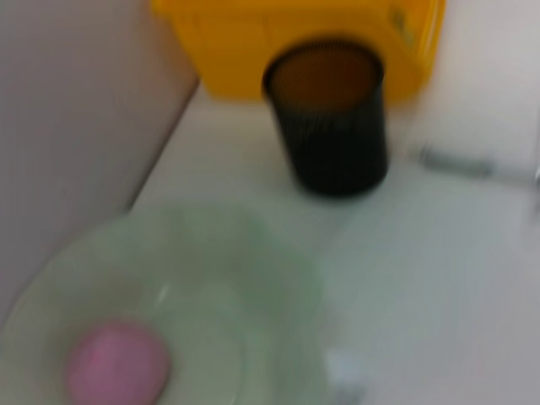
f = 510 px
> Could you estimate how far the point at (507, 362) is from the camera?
It's 307mm away.
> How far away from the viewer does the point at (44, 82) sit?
It's about 357mm away.
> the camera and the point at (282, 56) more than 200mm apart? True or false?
true
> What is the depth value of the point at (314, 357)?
Somewhere near 289mm.
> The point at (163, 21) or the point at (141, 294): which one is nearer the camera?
The closer one is the point at (141, 294).
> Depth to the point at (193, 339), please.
It's about 360mm away.
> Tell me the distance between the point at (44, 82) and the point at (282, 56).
Around 166mm, point to point.
